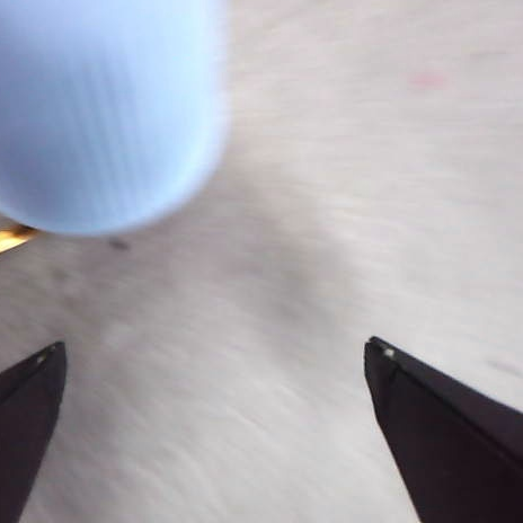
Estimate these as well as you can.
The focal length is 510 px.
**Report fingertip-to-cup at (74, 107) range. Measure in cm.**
6.9 centimeters

